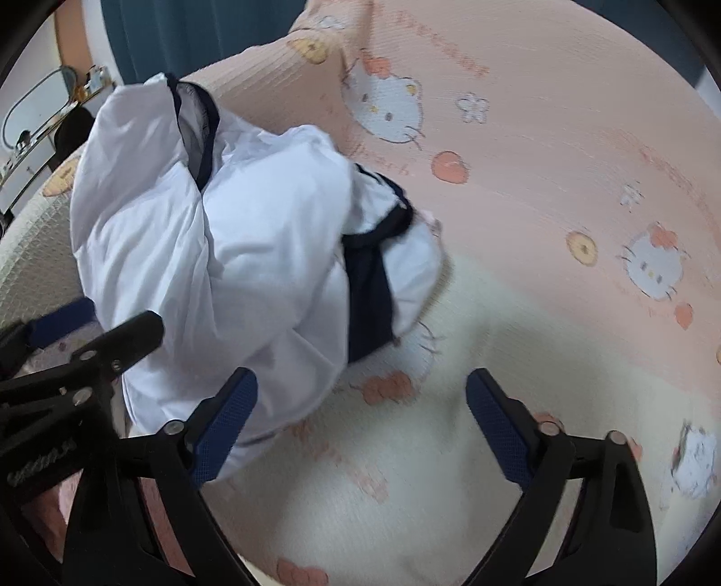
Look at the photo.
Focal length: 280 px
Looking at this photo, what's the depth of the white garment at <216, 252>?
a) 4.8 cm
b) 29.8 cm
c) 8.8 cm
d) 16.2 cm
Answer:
d
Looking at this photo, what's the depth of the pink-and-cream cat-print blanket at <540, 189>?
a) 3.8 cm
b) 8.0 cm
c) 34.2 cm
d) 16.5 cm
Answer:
c
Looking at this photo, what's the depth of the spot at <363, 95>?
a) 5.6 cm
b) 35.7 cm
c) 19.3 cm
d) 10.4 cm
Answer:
b
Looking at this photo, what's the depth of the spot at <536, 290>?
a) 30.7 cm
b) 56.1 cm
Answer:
a
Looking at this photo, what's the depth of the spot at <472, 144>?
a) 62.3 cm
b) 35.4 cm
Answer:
b
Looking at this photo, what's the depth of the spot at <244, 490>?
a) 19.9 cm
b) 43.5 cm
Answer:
a
